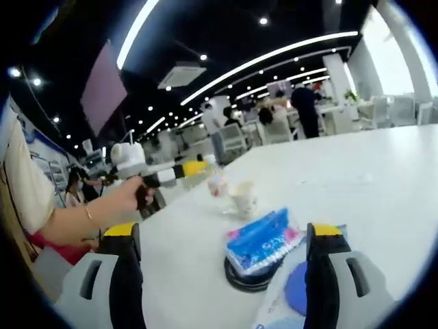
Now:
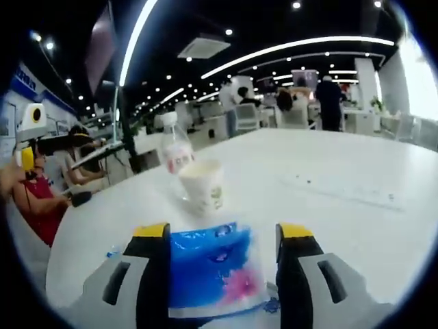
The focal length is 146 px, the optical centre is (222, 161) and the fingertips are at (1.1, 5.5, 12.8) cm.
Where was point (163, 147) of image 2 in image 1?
[208, 179]
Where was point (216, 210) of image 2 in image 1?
[256, 211]
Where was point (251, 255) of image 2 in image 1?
[291, 219]
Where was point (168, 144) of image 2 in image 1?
[210, 176]
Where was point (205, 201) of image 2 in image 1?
[249, 207]
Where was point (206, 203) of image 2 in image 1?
[250, 208]
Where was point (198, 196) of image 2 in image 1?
[243, 205]
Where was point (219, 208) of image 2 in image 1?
[256, 210]
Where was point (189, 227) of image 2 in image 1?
[243, 224]
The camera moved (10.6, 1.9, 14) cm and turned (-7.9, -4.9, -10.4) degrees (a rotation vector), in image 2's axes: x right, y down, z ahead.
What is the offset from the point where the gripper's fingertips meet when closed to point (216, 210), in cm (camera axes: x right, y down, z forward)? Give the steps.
Match in image 1: (256, 211)
Lens distortion: too large to triangulate
Estimated depth ≈ 22.1 cm
Right of the camera ≈ -0.9 cm
Down from the camera ≈ 7.8 cm
From the fingertips = (right, down, depth) − fingertips = (-0.9, 7.8, 22.1) − (1.1, 5.5, 12.8) = (-2.0, 2.3, 9.3) cm
Between the fingers? no
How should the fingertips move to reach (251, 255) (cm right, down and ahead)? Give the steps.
Match in image 1: (291, 219)
Lens distortion: too large to triangulate
Estimated depth ≈ 14.2 cm
Right of the camera ≈ 3.4 cm
Down from the camera ≈ 10.9 cm
From the fingertips = (right, down, depth) − fingertips = (3.4, 10.9, 14.2) − (1.1, 5.5, 12.8) = (2.3, 5.4, 1.4) cm
Between the fingers? no
